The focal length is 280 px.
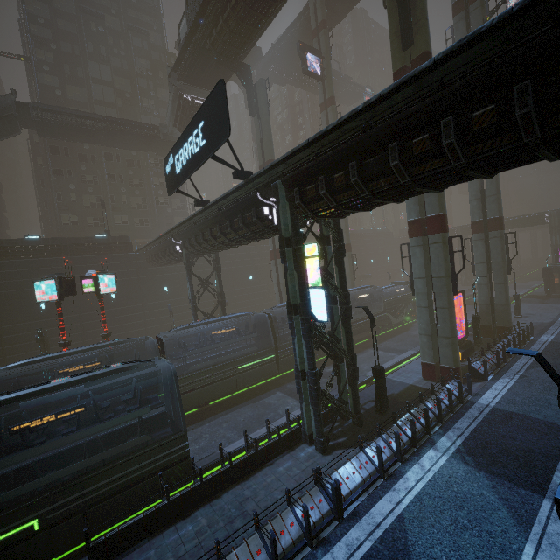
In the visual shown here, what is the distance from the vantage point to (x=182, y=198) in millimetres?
47219

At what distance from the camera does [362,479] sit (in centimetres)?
1011

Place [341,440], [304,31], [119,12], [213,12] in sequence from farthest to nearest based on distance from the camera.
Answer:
[119,12] > [304,31] > [213,12] > [341,440]

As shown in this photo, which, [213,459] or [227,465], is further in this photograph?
[213,459]

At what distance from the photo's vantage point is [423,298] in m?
17.4

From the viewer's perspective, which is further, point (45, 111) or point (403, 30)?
point (45, 111)

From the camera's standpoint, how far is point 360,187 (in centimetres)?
868

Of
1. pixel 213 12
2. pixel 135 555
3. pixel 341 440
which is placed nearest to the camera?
pixel 135 555

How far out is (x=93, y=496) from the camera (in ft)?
30.6

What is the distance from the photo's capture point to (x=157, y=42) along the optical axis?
45875 mm

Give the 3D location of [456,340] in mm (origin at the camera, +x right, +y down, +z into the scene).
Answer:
(10331, 3563, 16406)

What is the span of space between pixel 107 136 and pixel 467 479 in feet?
142

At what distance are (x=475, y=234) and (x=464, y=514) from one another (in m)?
21.8

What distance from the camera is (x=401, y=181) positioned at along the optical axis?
783 cm

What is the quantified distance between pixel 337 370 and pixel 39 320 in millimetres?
29318

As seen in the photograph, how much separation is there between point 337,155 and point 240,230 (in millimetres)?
7997

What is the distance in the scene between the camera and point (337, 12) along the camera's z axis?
36.7 m

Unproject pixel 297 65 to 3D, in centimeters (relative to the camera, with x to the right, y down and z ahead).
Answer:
(300, -3589, 4678)

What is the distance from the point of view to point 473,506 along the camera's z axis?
8922mm

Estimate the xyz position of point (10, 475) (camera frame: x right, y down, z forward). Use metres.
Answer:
(-9.09, 6.59, 9.43)

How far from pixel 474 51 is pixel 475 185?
2213cm

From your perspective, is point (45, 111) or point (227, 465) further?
point (45, 111)

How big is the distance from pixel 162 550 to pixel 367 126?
14374 mm
